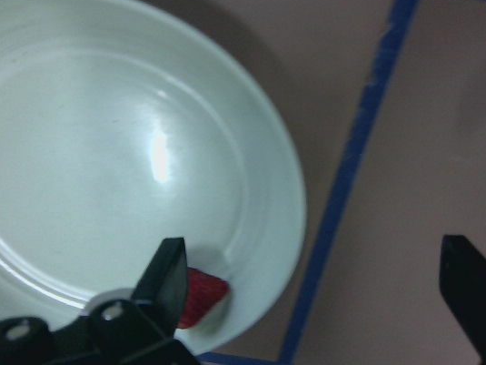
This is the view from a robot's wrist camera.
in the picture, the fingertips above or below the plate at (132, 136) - Below.
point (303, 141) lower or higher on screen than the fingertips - Higher.
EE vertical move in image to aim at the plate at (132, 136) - Up.
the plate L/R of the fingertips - Left.
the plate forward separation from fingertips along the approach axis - 44 millimeters.
